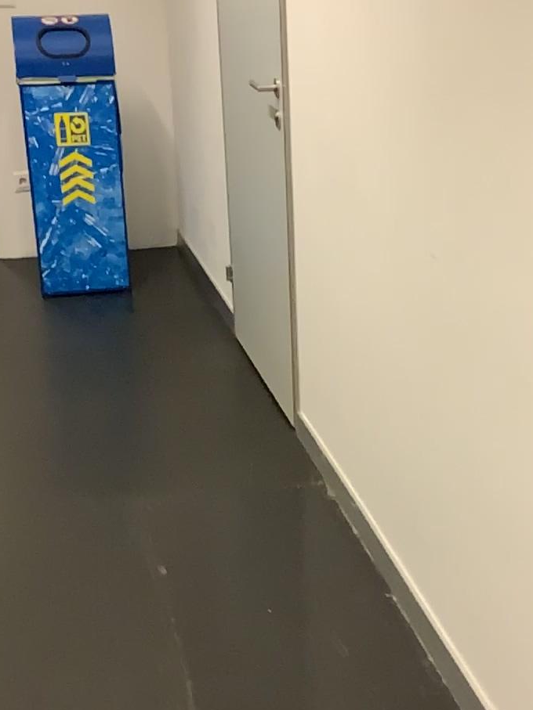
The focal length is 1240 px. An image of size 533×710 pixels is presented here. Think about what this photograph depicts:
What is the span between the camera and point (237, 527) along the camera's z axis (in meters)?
3.17

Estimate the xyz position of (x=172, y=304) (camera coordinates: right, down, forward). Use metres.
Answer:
(-0.37, -0.20, 4.93)

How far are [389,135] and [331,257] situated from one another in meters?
0.59

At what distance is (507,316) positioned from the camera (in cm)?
199

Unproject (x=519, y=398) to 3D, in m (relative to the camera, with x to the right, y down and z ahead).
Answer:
(0.40, 0.07, 1.97)

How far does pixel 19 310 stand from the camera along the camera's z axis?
16.3 feet

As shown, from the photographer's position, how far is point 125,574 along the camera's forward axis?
2.95 m

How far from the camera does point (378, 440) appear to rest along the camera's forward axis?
9.27ft

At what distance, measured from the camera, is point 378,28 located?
249 cm

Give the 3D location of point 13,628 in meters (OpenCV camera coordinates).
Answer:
(-0.55, 0.59, 2.75)

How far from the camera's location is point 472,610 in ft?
7.60

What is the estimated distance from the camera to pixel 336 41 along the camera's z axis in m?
2.79

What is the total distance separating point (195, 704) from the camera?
246cm
